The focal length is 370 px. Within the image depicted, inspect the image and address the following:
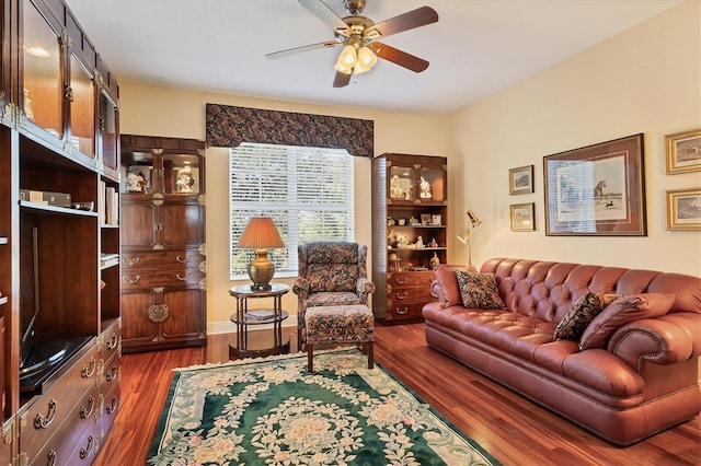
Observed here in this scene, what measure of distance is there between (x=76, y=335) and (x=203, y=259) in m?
1.97

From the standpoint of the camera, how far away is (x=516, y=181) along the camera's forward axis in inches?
167

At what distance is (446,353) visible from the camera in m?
3.50

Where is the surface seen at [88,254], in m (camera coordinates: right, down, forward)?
(-1.44, 0.12, 2.04)

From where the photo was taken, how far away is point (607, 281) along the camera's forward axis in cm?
283

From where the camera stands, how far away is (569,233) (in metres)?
3.61

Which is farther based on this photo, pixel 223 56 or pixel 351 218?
pixel 351 218

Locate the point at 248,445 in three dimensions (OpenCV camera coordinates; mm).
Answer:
(-575, 1196, 2092)

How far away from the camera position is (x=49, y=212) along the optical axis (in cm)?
186

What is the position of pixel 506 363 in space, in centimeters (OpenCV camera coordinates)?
(115, 97, 275)

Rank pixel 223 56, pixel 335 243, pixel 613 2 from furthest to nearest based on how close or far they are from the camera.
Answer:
pixel 335 243 → pixel 223 56 → pixel 613 2

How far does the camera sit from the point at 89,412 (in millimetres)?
1923

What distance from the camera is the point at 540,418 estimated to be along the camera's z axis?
7.77 ft

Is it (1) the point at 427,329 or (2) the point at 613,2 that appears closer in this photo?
(2) the point at 613,2

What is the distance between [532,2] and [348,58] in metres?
1.38

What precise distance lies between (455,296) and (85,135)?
3.15m

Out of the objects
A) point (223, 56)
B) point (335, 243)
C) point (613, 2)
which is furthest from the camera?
point (335, 243)

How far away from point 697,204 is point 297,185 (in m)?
3.85

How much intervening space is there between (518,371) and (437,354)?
103 cm

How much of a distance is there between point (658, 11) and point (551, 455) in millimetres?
3212

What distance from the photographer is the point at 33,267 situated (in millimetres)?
1900

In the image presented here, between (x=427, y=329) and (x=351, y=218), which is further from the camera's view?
(x=351, y=218)

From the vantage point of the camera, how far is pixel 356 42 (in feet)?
8.46
